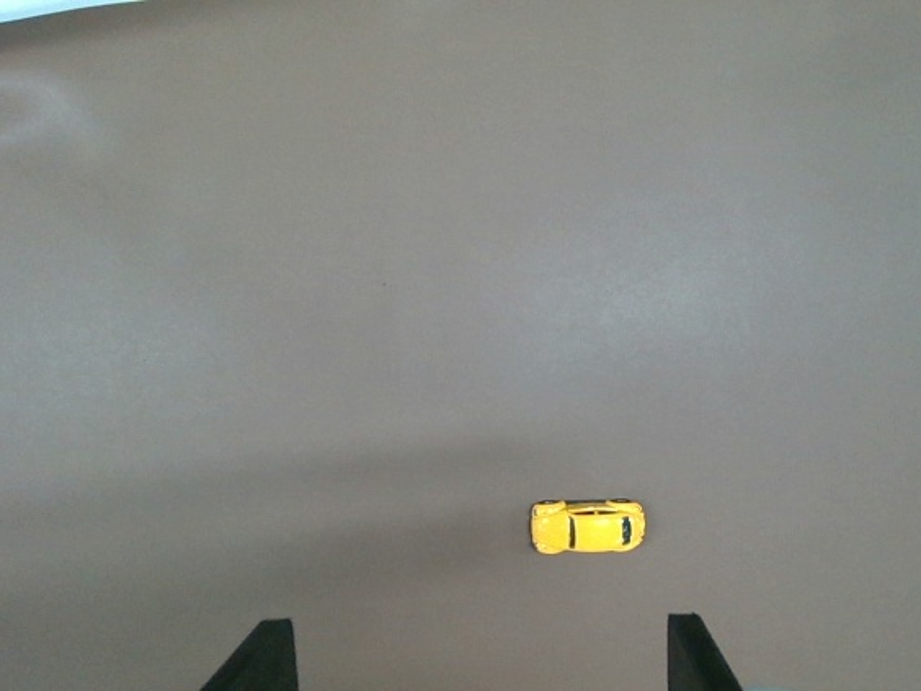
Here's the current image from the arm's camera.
camera range to the yellow beetle car:
57.3 centimetres.
the yellow beetle car size along longest axis:
10.4 centimetres.
the yellow beetle car span across:
4.6 centimetres.
